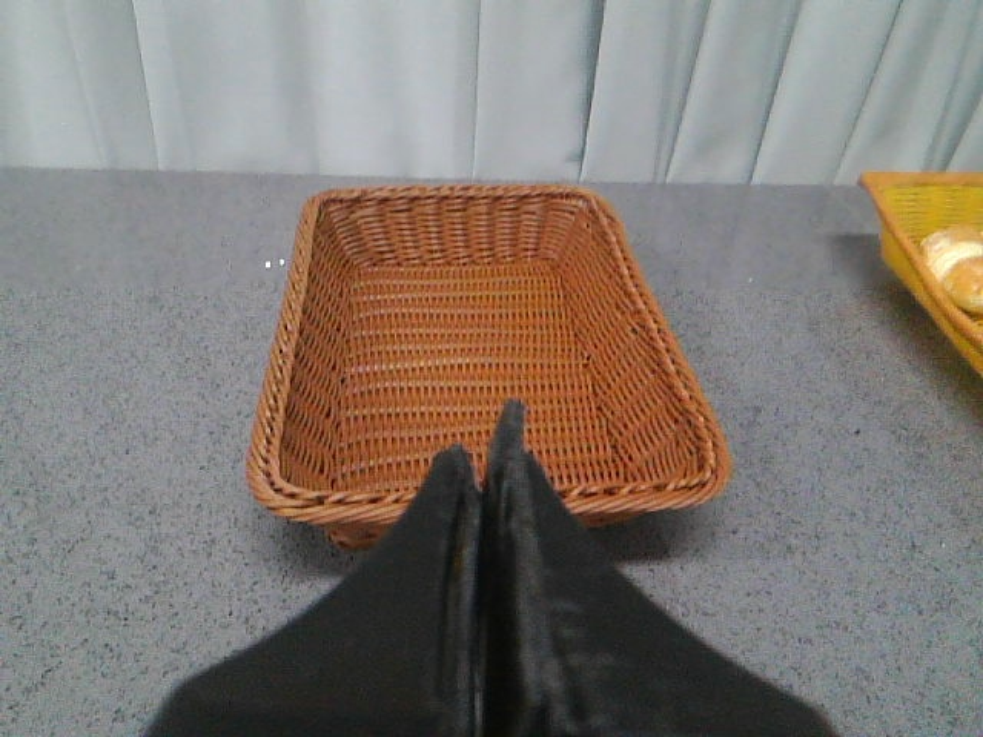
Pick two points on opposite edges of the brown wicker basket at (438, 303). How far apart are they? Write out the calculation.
True size ≈ 24.3 cm
Opposite edges: (266, 376), (672, 337)
Size in the image = √((672 - 266)² + (376 - 337)²) = 408 px
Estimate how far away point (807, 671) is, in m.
0.369
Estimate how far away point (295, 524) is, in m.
0.421
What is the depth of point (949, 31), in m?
0.748
